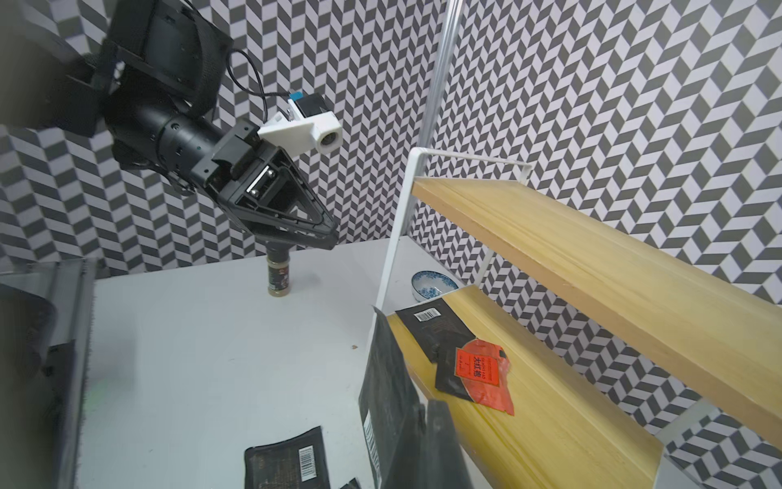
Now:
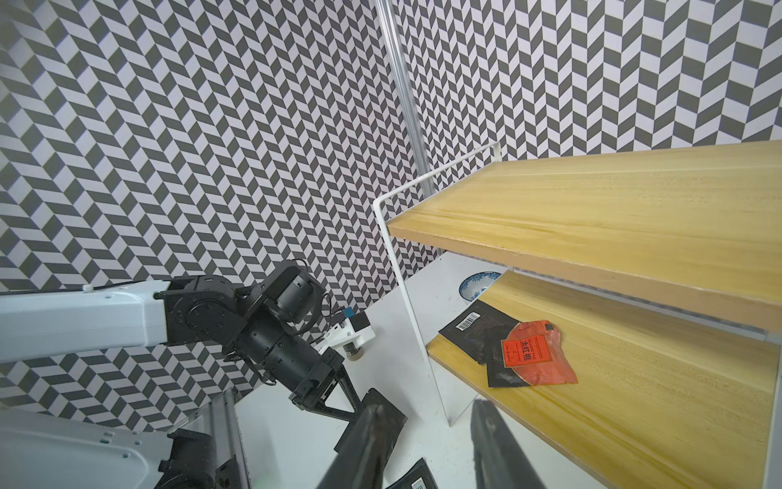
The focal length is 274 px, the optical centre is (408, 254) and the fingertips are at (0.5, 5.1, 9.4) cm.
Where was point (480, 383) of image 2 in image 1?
[426, 380]
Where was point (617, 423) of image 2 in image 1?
[538, 463]
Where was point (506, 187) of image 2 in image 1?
[537, 212]
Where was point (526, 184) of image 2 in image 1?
[556, 220]
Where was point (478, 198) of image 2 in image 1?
[511, 207]
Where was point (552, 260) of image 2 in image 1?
[608, 308]
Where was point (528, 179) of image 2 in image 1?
[556, 215]
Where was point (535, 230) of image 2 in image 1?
[582, 270]
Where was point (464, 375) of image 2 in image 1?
[412, 366]
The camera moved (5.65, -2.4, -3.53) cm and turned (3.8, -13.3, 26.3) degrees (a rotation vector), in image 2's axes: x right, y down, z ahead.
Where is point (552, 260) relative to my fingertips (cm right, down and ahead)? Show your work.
Same point in image 1: (608, 308)
Lens distortion: small
Without the rotation = (608, 308) rotated by (-3.8, 13.3, -26.3) degrees = (737, 207)
Disparity in x = 737 − 552 = 185 px
Pixels from centre = 737 − 408 = 329 px
Depth = (focal length × move right − pixels from centre × move ahead) / disparity = (274 × 5.65 − 329 × (-3.53)) / 185 = (1548.1 − (-1161.37)) / 185 = 2709.47 / 185 = 14.6 cm
Right of the camera = (x − centre x) × depth / focal length = (552 − 408) × 14.6 / 274 = 7.7 cm
Down from the camera = (y − centre y) × depth / focal length = (260 − 254) × 14.6 / 274 = 0.3 cm
From the fingertips = (right, down, depth) − fingertips = (7.7, 0.3, 14.6) − (0.5, 5.1, 9.4) = (7.2, -4.8, 5.2) cm
Would the fingertips close on that exact spot? no
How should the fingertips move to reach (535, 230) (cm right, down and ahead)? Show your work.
Same point in image 1: (582, 270)
Lens distortion: small
Without the rotation = (582, 270) rotated by (-3.8, 13.3, -26.3) degrees = (676, 182)
Disparity in x = 676 − 535 = 141 px
Pixels from centre = 676 − 408 = 268 px
Depth = (focal length × move right − pixels from centre × move ahead) / disparity = (274 × 5.65 − 268 × (-3.53)) / 141 = (1548.1 − (-946.04)) / 141 = 2494.14 / 141 = 17.7 cm
Right of the camera = (x − centre x) × depth / focal length = (535 − 408) × 17.7 / 274 = 8.2 cm
Down from the camera = (y − centre y) × depth / focal length = (230 − 254) × 17.7 / 274 = -1.6 cm
From the fingertips = (right, down, depth) − fingertips = (8.2, -1.6, 17.7) − (0.5, 5.1, 9.4) = (7.7, -6.7, 8.3) cm
Would the fingertips close on that exact spot? no
